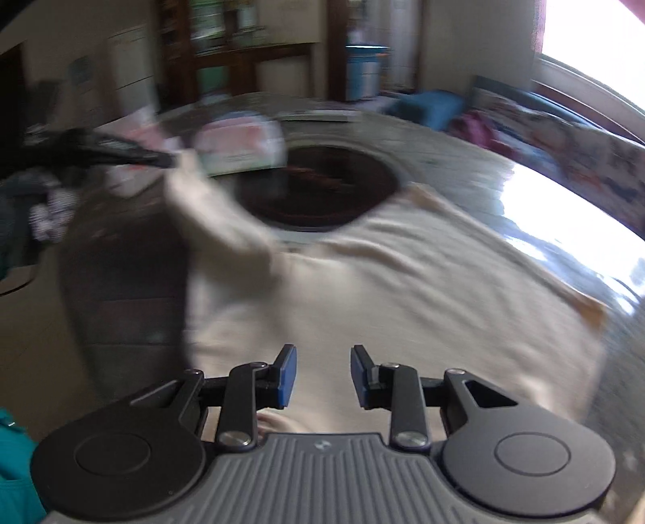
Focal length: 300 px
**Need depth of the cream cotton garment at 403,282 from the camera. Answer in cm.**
around 25 cm

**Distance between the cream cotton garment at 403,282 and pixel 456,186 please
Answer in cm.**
around 22 cm

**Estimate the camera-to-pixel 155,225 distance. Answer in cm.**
around 32 cm

